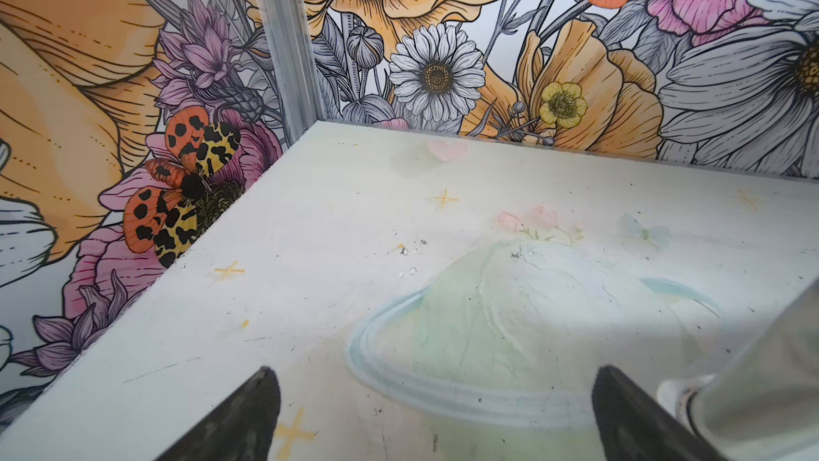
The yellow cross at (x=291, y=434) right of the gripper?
no
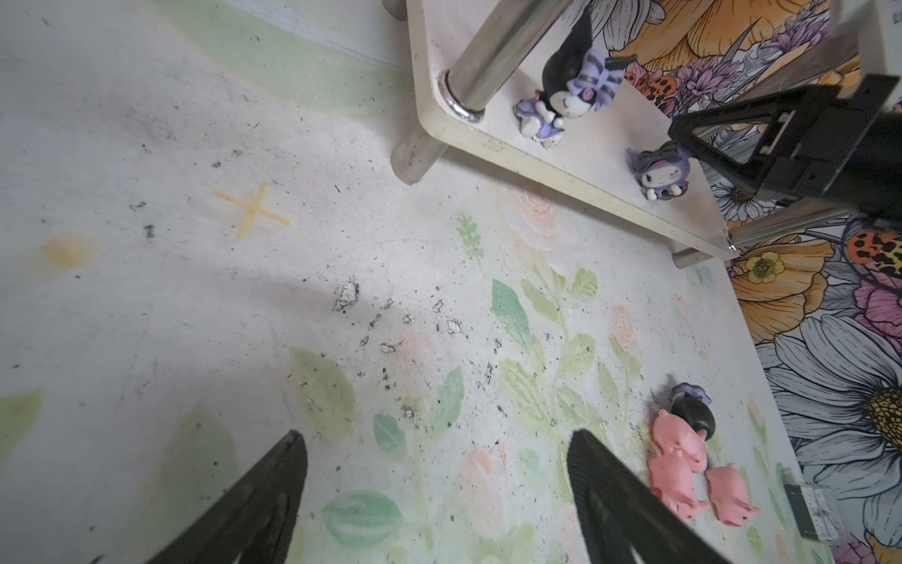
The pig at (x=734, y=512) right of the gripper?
yes
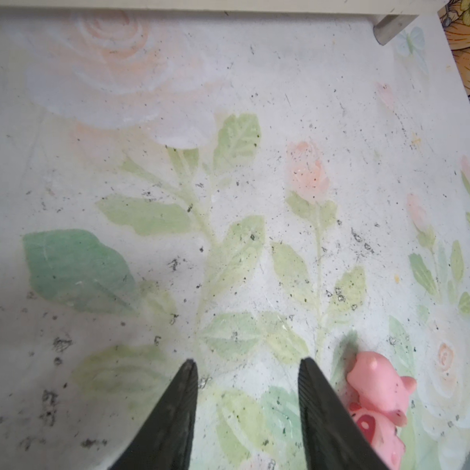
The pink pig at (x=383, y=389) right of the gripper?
yes
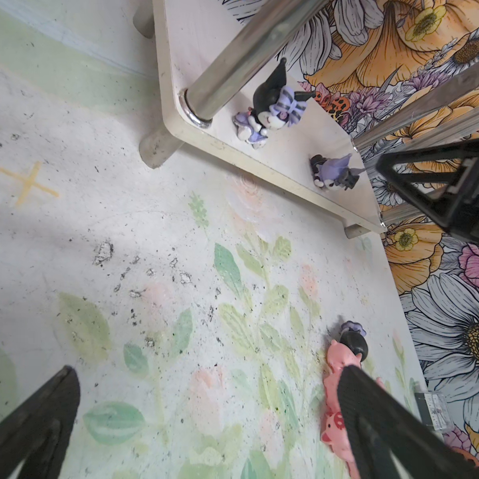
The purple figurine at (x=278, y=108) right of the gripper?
yes
